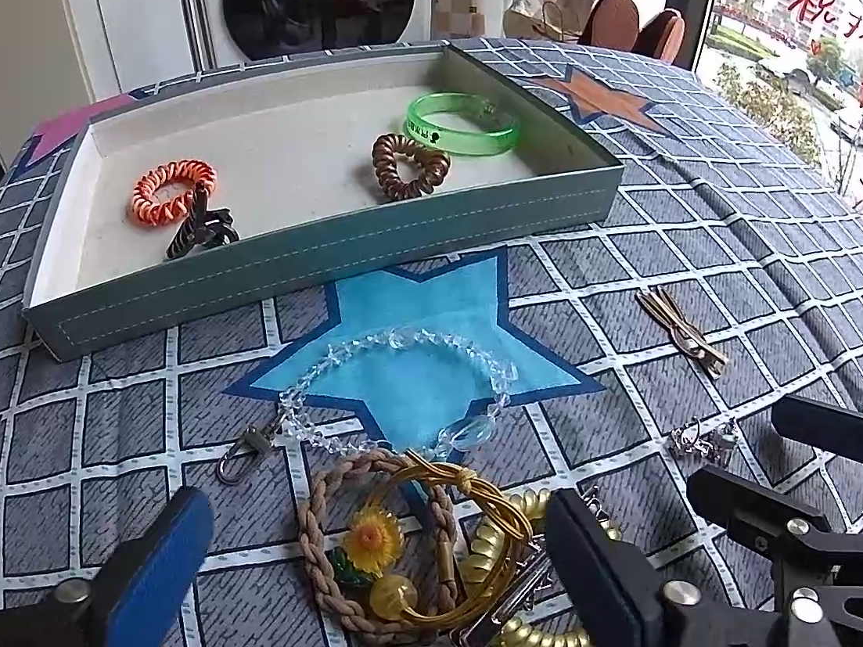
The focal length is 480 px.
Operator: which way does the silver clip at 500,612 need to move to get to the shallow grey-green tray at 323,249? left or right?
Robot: Left
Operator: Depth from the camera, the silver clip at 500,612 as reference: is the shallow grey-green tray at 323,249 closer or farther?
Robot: Farther
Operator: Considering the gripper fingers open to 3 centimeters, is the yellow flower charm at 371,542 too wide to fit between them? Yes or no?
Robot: No
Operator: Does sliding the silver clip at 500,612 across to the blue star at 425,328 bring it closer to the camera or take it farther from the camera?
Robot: Farther
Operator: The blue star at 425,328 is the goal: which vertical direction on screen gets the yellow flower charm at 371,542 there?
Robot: Up
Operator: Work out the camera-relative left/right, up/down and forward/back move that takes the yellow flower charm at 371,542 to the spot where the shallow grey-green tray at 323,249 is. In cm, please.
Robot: 2.0 centimeters to the left; 9.7 centimeters up; 5.8 centimeters forward
